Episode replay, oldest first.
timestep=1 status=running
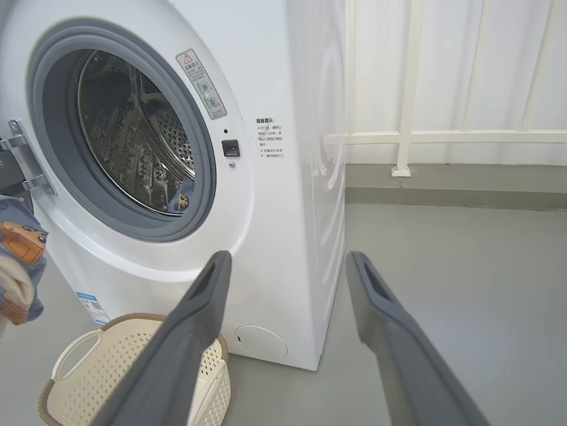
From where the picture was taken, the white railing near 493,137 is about 98.3 cm away.
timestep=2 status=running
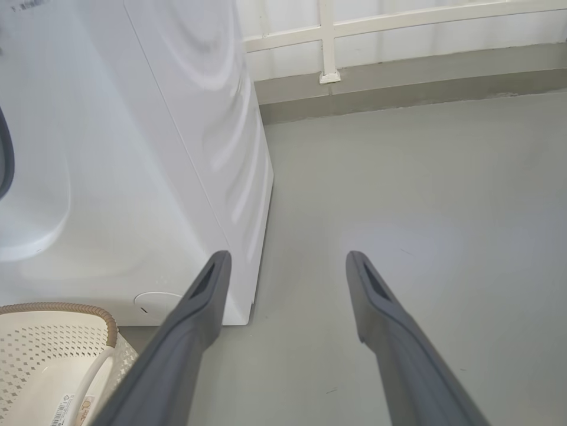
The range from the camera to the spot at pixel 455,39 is 95.2 cm.
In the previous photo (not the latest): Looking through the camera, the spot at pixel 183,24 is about 30.4 cm away.
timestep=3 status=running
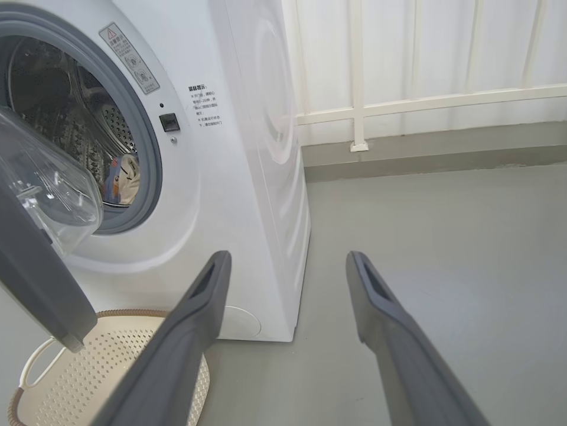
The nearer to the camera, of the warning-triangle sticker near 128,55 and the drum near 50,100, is the warning-triangle sticker.
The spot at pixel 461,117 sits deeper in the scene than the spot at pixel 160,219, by 68.1 cm.
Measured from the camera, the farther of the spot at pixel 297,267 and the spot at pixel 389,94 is the spot at pixel 389,94.
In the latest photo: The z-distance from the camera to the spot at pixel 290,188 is 57.8 cm.
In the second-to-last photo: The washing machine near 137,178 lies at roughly 24.9 cm from the camera.
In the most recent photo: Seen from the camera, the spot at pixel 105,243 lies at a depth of 49.9 cm.
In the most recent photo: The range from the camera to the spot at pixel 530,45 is 91.1 cm.
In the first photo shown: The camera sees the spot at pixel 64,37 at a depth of 35.0 cm.
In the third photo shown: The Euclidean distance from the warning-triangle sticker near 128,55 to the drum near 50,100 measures 40.0 cm.
